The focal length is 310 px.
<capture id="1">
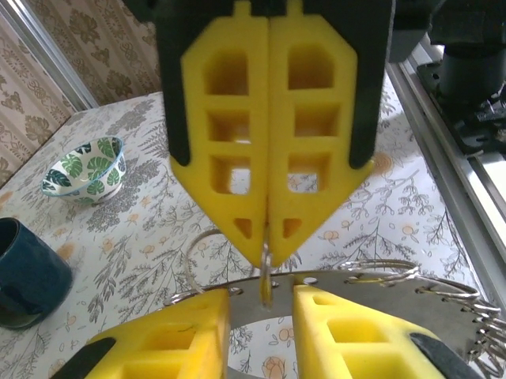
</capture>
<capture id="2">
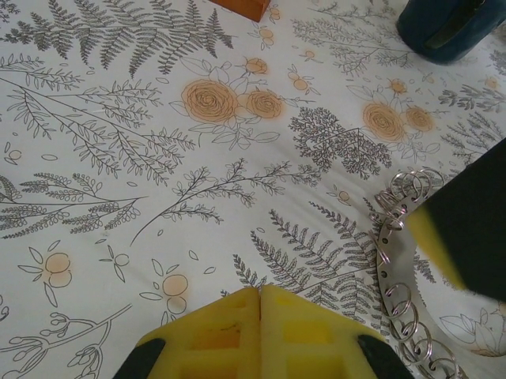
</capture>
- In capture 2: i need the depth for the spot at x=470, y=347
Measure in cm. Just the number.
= 18.9
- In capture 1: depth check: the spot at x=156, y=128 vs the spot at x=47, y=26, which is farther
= spot at x=47, y=26
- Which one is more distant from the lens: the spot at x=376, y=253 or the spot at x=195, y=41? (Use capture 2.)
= spot at x=195, y=41
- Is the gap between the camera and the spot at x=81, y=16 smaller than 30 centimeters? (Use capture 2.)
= Yes
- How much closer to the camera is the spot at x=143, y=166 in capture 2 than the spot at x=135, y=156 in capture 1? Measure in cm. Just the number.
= 32.7
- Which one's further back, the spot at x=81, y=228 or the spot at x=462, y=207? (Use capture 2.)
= spot at x=81, y=228
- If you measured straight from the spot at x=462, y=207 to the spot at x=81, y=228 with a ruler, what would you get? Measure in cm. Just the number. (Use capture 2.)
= 17.1
